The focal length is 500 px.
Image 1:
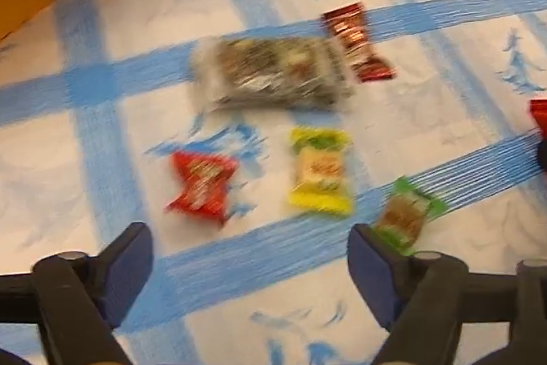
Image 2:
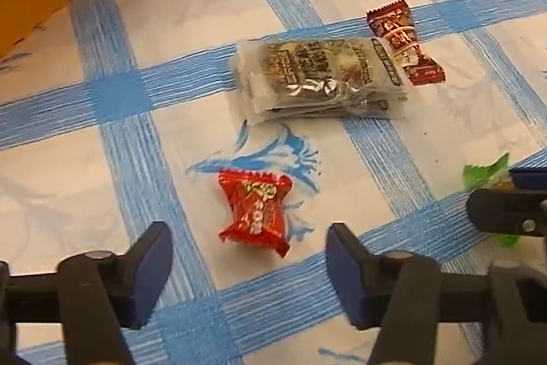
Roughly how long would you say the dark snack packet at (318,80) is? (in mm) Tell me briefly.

It's about 84 millimetres long.

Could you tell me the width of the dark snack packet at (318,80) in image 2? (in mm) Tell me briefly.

Maybe 38 millimetres.

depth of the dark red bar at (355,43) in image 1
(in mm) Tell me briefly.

Roughly 292 millimetres from the viewpoint.

